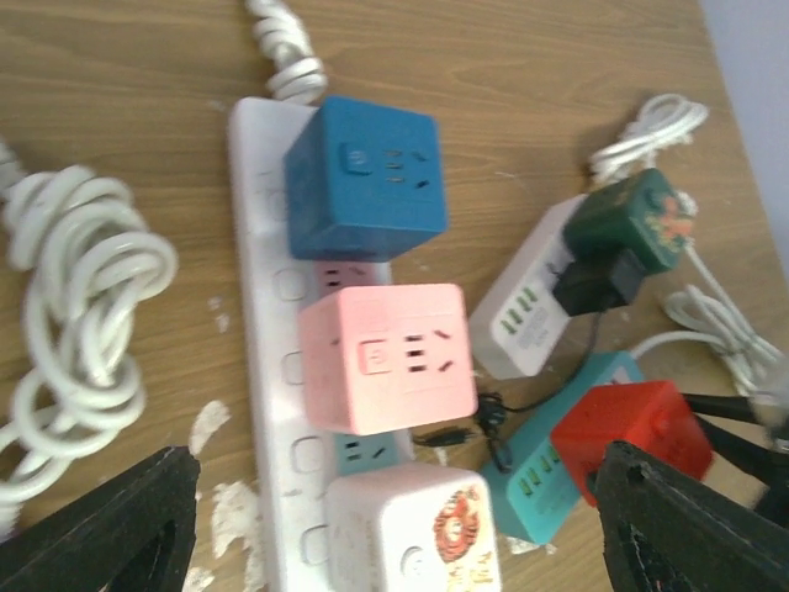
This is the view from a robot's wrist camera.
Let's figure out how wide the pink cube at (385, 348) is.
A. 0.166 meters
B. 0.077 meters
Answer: B.
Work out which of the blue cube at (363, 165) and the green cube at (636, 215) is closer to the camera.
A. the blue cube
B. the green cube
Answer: A.
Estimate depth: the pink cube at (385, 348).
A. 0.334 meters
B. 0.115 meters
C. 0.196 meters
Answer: C.
